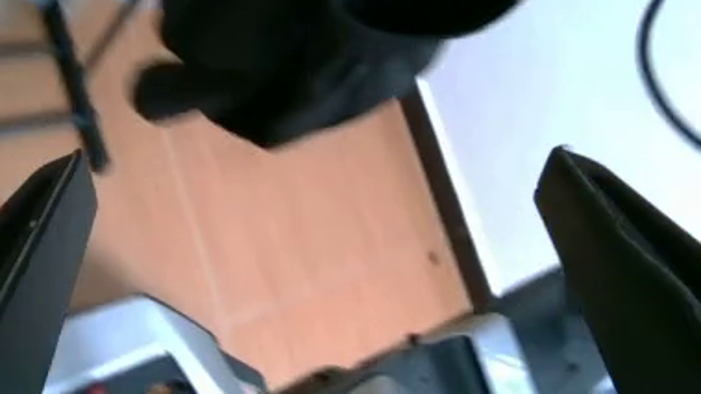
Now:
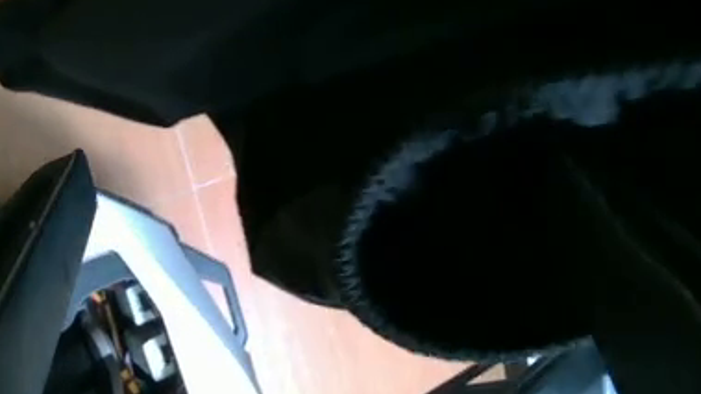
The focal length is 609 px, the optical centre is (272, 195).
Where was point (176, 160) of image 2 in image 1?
[207, 296]
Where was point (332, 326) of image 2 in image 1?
out of view
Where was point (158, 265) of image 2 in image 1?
[202, 365]
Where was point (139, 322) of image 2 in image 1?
out of view
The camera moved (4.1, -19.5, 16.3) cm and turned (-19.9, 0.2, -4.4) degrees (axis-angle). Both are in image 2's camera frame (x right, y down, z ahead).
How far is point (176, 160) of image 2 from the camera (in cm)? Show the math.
Match in image 1: (207, 296)
Lens distortion: small
Without the rotation = (207, 296) rotated by (19.9, -0.2, 4.4) degrees = (205, 77)
Parallax in y = 77 - 160 = -83 px
Pixels from centre = 77 - 195 = -118 px
Depth = (focal length * move down - pixels from centre * move ahead) / parallax = (609 * (-19.5) - (-118) * 16.3) / (-83) = (-11875.5 - (-1923.4)) / (-83) = -9952.1 / (-83) = 119.9 cm
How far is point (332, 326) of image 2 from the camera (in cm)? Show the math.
Match in image 1: out of view, so can't triangulate
Depth: about 143.5 cm
